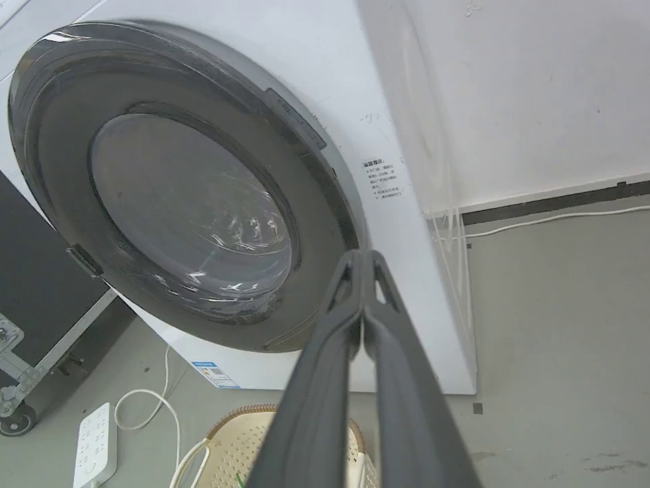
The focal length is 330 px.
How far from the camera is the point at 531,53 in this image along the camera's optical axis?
65.1cm

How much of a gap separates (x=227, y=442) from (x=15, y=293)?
2.802 feet

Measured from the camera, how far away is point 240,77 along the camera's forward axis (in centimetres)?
29.1

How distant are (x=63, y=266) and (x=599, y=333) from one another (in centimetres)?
147.7

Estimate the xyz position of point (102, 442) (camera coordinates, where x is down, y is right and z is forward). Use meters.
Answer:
(0.499, -0.559, 0.862)

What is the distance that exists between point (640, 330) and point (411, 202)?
546mm

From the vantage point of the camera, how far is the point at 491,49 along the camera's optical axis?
2.202 ft

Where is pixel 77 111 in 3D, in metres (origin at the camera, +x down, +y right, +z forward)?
(-0.150, -0.280, 0.389)

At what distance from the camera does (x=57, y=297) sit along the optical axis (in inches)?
43.31

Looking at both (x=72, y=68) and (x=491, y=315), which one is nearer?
(x=72, y=68)

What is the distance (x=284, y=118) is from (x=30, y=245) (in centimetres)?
115.7

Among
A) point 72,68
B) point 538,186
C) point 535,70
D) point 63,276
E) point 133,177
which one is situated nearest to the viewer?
point 72,68

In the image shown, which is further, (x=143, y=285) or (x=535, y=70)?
(x=535, y=70)

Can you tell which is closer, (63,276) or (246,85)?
(246,85)

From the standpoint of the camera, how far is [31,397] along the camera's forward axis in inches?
48.90

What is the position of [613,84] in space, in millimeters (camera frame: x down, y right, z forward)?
(-342, 615, 634)

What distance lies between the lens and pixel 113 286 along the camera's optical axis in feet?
1.93

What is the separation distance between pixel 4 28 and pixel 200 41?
0.884 feet

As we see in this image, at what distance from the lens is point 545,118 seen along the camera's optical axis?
0.72 meters

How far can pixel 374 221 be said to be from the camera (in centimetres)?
37.9

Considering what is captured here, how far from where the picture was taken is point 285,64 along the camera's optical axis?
30.1 centimetres

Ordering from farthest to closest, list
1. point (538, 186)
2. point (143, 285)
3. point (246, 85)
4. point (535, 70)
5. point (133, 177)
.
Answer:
point (538, 186) → point (535, 70) → point (143, 285) → point (133, 177) → point (246, 85)

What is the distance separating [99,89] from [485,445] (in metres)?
0.71
